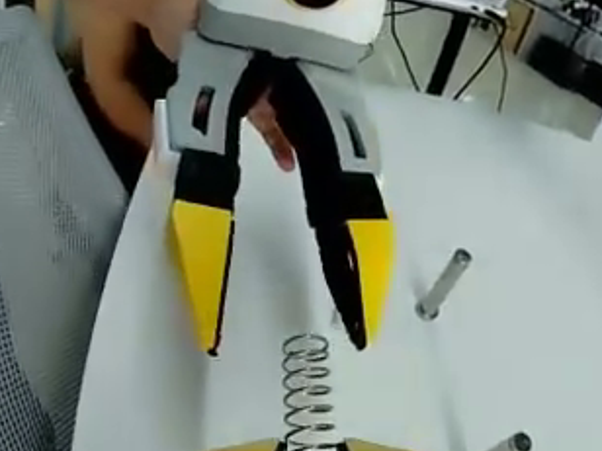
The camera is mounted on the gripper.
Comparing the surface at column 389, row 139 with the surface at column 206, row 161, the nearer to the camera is the surface at column 206, row 161.
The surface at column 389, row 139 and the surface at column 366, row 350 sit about 30.0 cm from each other.
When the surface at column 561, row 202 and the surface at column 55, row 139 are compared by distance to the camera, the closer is the surface at column 55, row 139.
